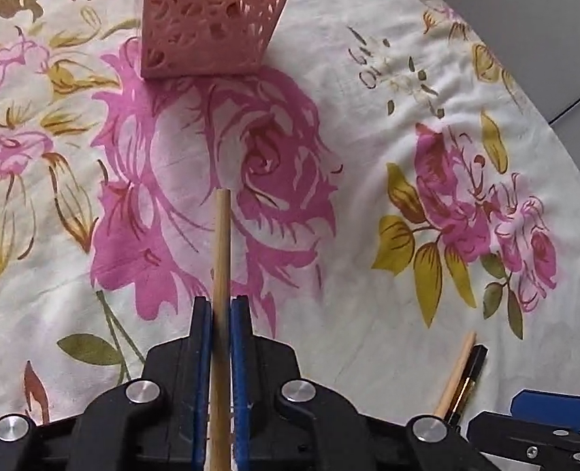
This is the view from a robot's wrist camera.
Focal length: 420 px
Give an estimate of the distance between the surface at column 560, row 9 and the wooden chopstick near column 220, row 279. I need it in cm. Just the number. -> 73.1
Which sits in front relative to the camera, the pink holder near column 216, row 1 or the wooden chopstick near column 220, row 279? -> wooden chopstick
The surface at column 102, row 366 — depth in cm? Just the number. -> 15.6
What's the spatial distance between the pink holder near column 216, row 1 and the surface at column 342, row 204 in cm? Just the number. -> 11.9
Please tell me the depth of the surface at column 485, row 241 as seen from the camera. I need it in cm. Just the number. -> 24.4
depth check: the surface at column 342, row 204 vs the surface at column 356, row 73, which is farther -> surface at column 356, row 73
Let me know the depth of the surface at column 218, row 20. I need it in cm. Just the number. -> 18.0
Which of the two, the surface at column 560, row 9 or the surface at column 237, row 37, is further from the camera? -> surface at column 560, row 9
